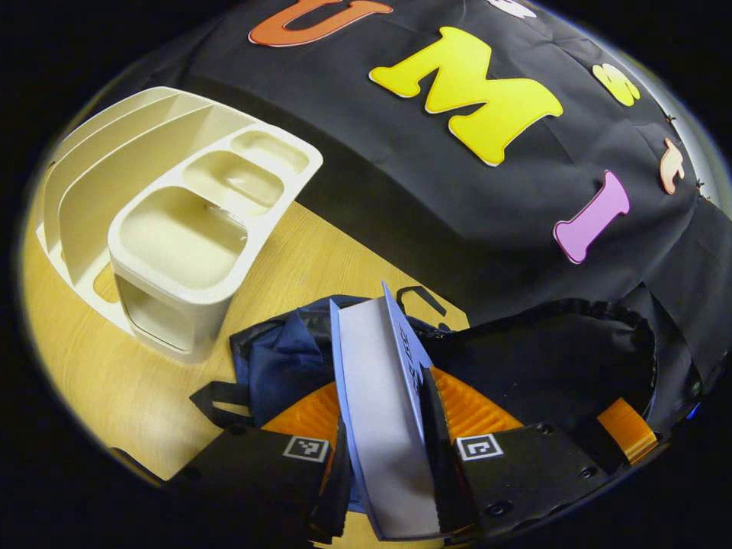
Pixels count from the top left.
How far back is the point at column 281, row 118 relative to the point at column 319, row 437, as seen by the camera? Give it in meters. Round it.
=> 0.29
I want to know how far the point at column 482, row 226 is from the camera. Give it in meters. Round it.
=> 0.47
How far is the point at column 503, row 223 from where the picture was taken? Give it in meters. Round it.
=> 0.46
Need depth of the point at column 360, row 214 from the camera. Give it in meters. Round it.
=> 0.50
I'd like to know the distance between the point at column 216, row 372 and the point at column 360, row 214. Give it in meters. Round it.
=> 0.43
